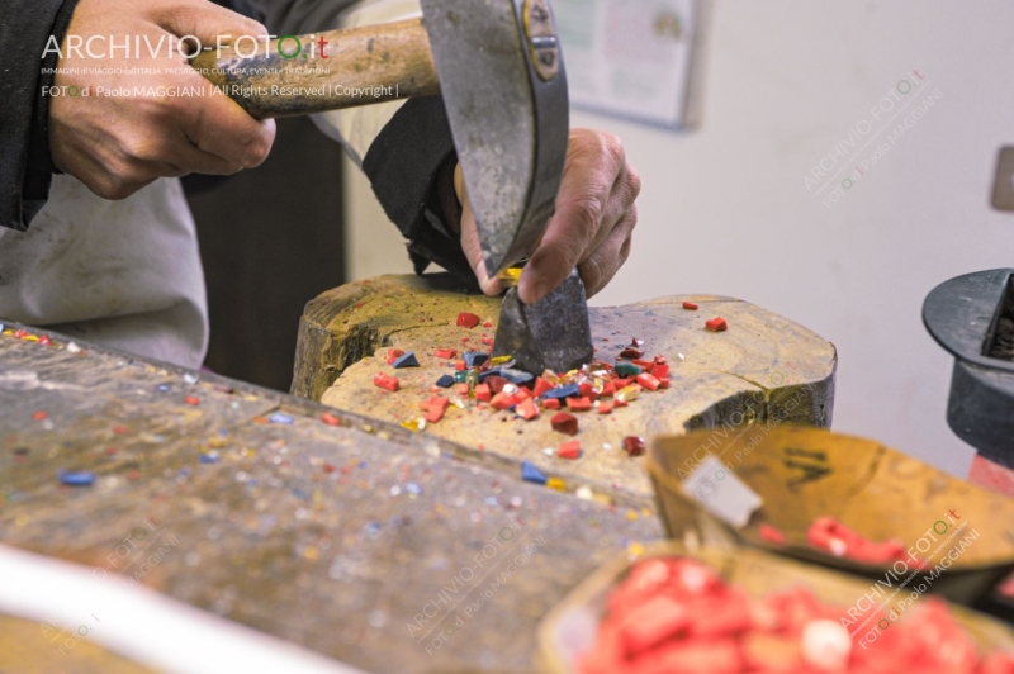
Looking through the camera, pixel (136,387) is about 29 inches away.
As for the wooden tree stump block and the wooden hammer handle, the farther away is the wooden tree stump block.
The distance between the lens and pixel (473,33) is 26 inches.
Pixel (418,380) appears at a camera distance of 32 inches.
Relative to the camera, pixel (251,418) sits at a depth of 28 inches.
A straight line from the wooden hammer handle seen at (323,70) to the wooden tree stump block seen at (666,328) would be 12 inches long.
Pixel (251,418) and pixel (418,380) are 5 inches apart.
